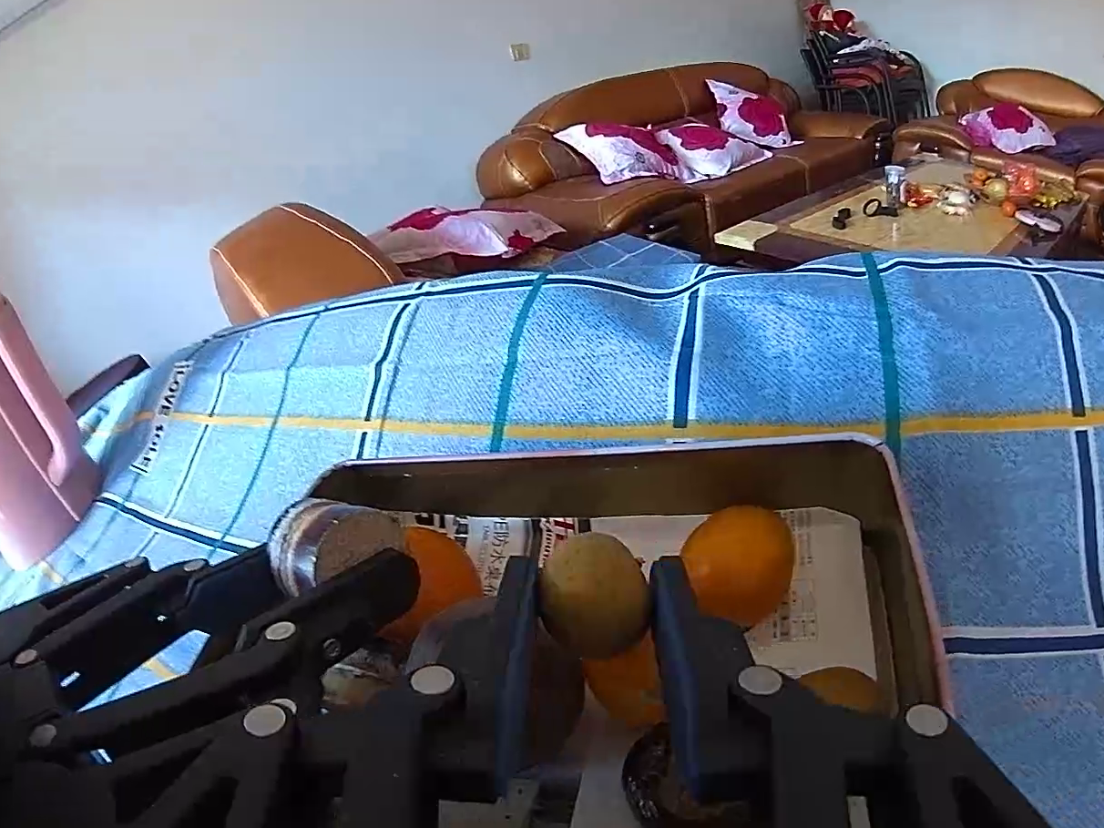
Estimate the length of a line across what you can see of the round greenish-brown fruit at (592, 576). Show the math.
Actual span: about 2.6 cm
Edge pixels: (589, 532), (599, 658)
Apparent span = sqrt((599 - 589)^2 + (658 - 532)^2) = 126 px
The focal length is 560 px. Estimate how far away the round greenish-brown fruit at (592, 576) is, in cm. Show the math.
Distance = focal length * actual span / apparent span = 560 * 2.6 / 126 = 11.6 cm
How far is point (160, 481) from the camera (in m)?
0.306
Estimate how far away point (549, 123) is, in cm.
219.5
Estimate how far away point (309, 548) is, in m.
0.131
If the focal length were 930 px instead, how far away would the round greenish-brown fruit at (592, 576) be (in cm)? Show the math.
Distance = focal length * actual span / apparent span = 930 * 2.6 / 126 = 19.2 cm
